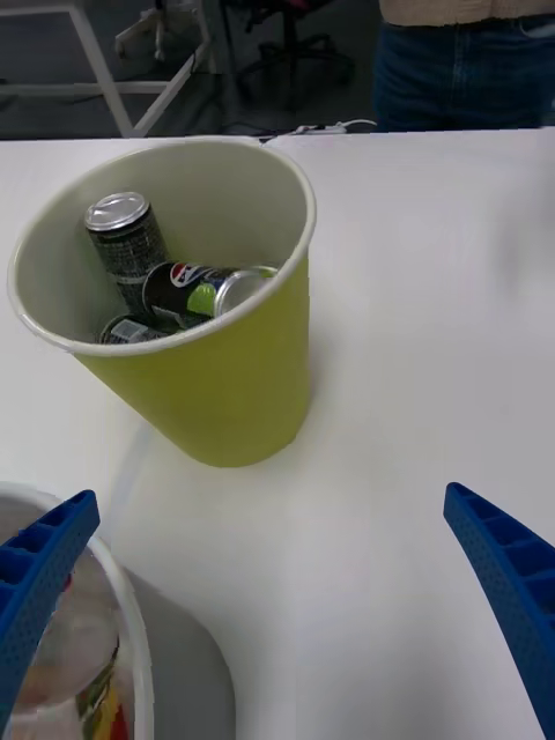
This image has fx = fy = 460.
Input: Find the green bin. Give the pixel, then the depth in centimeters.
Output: column 220, row 393, 30.4 centimetres
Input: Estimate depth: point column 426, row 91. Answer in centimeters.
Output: 81.5 centimetres.
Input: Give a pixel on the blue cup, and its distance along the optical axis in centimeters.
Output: Not visible.
